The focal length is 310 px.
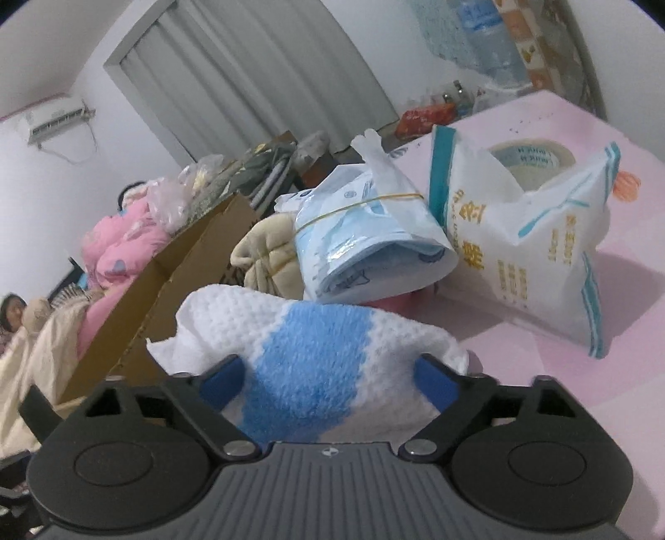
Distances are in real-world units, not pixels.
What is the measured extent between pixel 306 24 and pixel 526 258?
2990 millimetres

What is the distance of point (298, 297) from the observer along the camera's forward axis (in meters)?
0.24

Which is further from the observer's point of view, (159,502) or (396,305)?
(396,305)

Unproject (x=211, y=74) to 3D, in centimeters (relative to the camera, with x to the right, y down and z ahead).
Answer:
(-117.9, -204.7, 237.6)

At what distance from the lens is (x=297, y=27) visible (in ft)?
6.72

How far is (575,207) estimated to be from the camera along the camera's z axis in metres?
0.10

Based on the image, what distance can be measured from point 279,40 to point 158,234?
246.6 centimetres

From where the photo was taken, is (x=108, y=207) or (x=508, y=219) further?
(x=108, y=207)

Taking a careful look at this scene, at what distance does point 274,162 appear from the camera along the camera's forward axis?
108.4 cm

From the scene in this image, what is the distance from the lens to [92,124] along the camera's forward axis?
90.73 inches

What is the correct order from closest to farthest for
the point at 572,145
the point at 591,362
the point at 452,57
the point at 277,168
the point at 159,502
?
the point at 159,502 < the point at 591,362 < the point at 572,145 < the point at 277,168 < the point at 452,57

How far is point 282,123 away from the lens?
267.2 centimetres

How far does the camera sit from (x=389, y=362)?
0.454ft

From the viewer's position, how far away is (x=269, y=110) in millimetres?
2580

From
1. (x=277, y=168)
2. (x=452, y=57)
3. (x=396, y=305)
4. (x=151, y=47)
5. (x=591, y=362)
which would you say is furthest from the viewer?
(x=151, y=47)

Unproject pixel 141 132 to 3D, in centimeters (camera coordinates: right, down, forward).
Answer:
(-193.5, -153.9, 246.1)

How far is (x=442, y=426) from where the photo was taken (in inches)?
2.50

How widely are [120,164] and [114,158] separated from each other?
0.394 ft

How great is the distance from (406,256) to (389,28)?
2.67 metres

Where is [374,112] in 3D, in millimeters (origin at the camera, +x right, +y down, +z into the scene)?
(397, -1579, 2548)

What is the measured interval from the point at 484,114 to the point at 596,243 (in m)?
0.41

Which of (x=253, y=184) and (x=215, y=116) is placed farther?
(x=215, y=116)

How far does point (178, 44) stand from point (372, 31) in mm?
1910
